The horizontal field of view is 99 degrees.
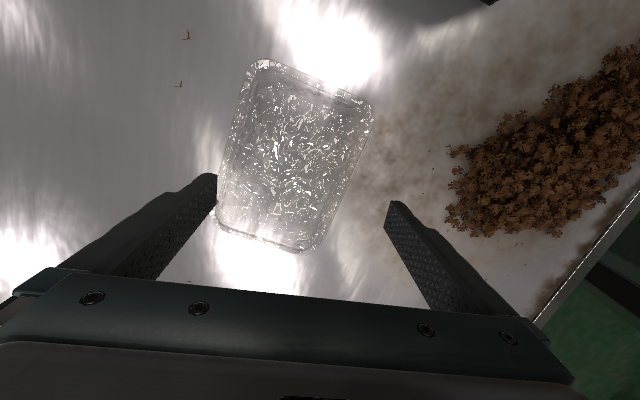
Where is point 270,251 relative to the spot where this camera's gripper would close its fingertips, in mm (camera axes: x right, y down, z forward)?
(-54, 66, 154)

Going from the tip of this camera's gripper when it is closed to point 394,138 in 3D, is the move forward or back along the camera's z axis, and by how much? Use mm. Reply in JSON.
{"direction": "forward", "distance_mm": 100}

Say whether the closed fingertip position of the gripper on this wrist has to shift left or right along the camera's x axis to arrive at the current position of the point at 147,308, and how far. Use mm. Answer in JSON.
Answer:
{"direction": "left", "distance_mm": 29}

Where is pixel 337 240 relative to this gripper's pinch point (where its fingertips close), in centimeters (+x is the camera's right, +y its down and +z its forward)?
(3.4, 5.1, 14.9)

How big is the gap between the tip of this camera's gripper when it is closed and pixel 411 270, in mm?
90

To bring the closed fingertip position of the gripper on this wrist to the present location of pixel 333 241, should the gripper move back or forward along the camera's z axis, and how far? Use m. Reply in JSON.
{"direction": "forward", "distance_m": 0.150}

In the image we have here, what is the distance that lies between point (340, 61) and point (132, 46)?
206 mm

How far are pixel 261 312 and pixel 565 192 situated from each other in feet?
1.188

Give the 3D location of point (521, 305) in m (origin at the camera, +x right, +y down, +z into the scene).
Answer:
(0.296, 0.155, 0.403)

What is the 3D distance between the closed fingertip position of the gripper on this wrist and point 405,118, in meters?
0.166

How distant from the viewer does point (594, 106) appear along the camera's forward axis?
295 mm

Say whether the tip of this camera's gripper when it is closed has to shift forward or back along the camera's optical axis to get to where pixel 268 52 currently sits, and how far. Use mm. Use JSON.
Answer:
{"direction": "forward", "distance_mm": 66}

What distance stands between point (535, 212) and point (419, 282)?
0.848ft

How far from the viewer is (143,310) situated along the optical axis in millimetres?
64

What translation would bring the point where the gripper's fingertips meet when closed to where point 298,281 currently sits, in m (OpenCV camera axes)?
(-0.018, 0.111, 0.173)

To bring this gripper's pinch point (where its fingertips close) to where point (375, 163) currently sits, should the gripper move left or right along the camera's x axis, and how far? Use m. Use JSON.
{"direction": "right", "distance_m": 0.076}

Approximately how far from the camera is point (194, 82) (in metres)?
0.284

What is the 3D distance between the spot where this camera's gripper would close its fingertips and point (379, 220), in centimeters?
16.6

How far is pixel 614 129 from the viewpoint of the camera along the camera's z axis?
0.284 m

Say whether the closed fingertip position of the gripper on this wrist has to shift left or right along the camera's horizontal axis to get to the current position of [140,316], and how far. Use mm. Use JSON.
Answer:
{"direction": "left", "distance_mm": 29}
